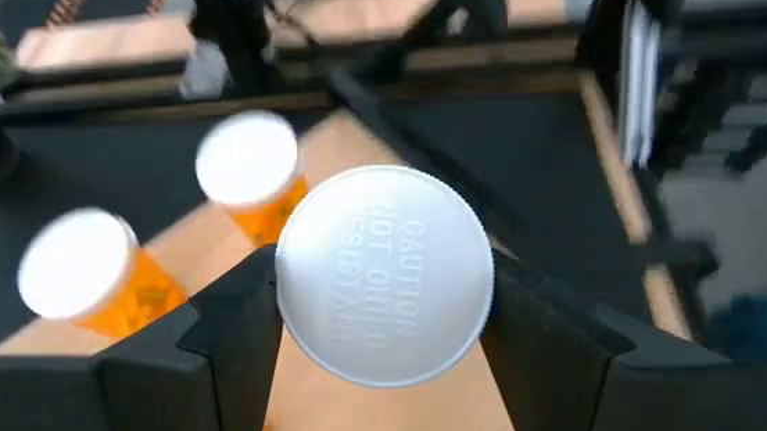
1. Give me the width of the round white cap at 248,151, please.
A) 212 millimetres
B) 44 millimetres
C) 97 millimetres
B) 44 millimetres
